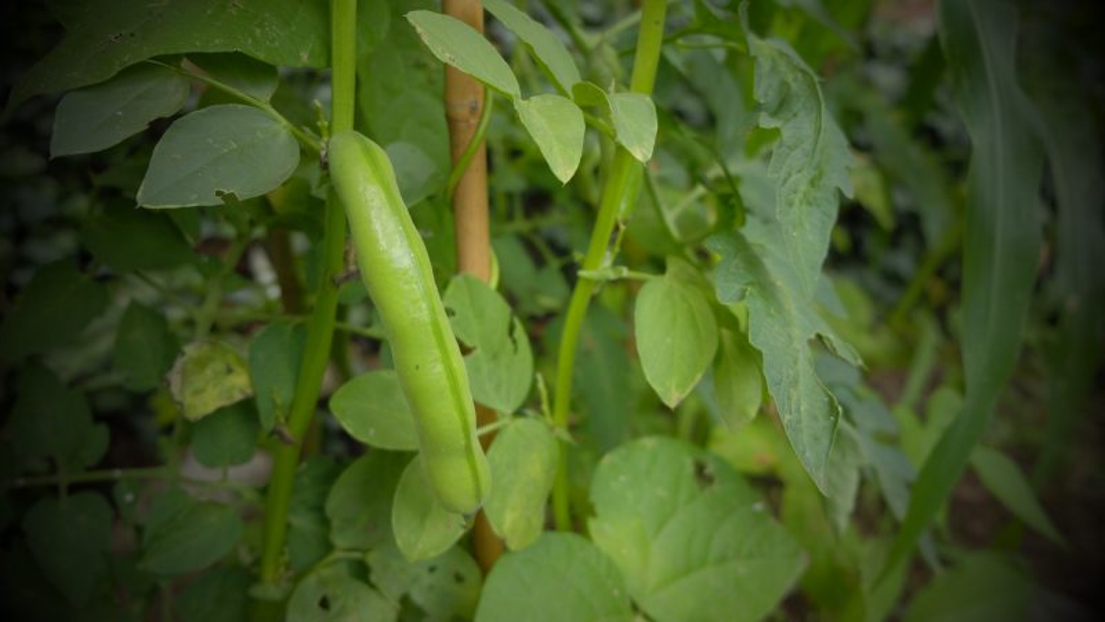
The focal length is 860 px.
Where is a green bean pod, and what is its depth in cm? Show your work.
Pixel: (410, 321)
Opposite edges: (350, 130), (474, 509)
Span in pixels = sqrt((474 - 350)^2 + (509 - 130)^2) = 399 px
True span: about 13.5 cm
Depth = focal length * true span / span in pixels = 860 * 13.5 / 399 = 29.1 cm
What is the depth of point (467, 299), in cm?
38.0
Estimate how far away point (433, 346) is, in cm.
29.1
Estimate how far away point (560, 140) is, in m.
0.282
